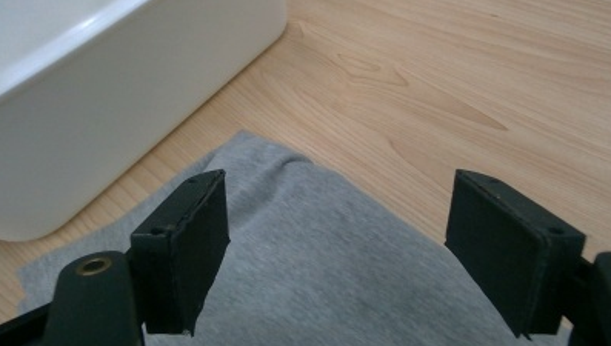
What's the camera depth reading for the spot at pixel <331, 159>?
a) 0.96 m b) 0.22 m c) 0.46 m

b)

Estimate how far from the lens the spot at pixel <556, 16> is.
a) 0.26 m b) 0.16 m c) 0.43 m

a)

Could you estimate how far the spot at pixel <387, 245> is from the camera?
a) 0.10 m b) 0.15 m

b)

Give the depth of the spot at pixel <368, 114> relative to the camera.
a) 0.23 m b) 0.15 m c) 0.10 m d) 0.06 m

a)

